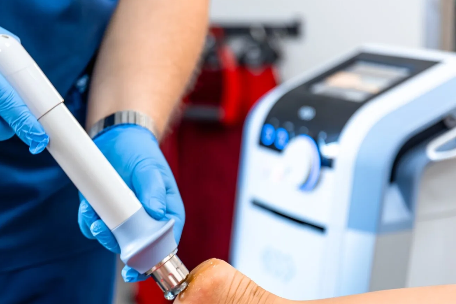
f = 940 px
The straight-line distance between the white handpiece at (89, 168) and the metal wristwatch at (124, 120) is sixteen centimetres.
The camera sees the machine control panel at a depth of one hundred seven centimetres.
Seen from the camera, the white handpiece at (89, 168) lies at a depth of seventy-one centimetres.
From where the picture was taken, the metal wristwatch is about eighty-five centimetres away.
The depth at the spot at pixel (51, 136) is seventy-one centimetres.
Comparing how far the spot at pixel (155, 255) and the spot at pixel (420, 159) are from the camera, the nearer is the spot at pixel (155, 255).
The distance from the camera to the spot at pixel (333, 230) comes out to one hundred two centimetres.
